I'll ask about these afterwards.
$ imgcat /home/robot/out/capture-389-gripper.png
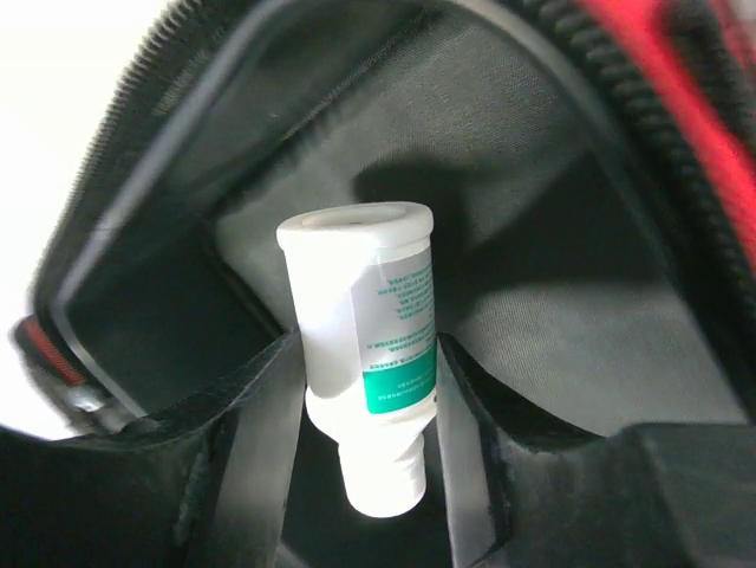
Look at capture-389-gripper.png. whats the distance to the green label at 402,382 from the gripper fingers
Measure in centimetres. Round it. 2 cm
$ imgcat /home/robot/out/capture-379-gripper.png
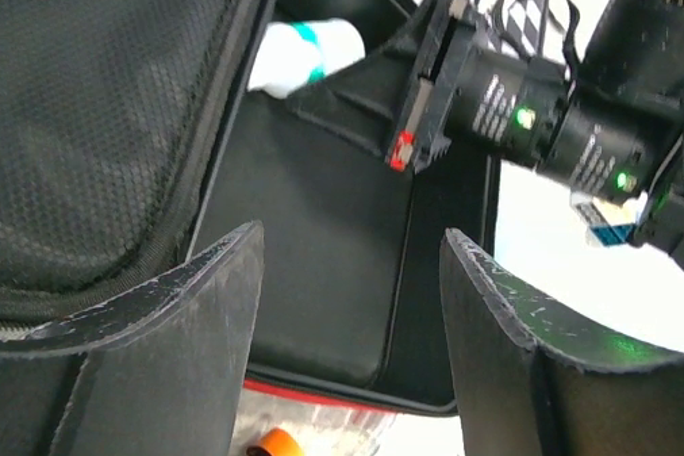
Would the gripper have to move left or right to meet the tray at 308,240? Left
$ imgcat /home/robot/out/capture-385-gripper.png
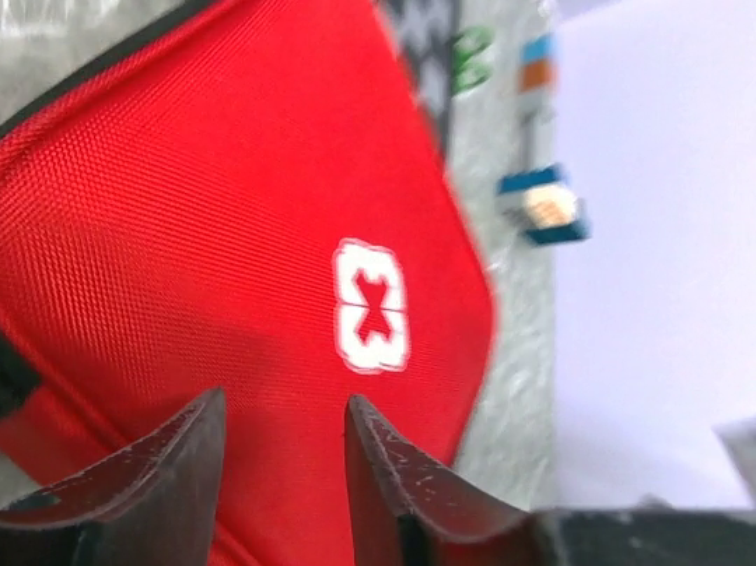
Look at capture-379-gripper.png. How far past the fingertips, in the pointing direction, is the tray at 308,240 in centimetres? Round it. 12 cm
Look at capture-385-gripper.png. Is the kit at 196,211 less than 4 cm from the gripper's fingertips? No
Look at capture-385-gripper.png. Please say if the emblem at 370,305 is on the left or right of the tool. Right
